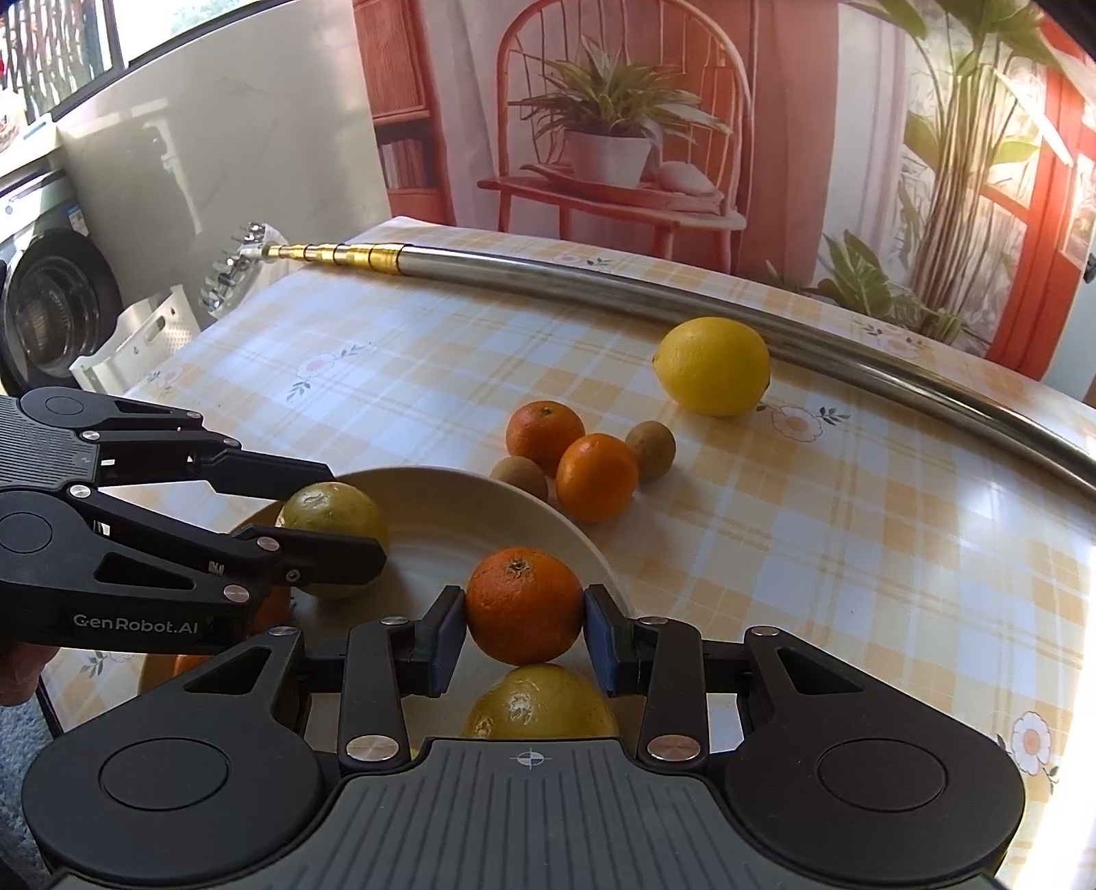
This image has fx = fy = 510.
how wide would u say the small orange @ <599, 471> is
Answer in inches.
1.4 inches.
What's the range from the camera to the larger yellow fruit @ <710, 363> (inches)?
9.4 inches.
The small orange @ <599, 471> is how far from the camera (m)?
0.207 metres.
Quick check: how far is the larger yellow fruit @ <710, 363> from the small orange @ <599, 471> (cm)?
8.7 centimetres.
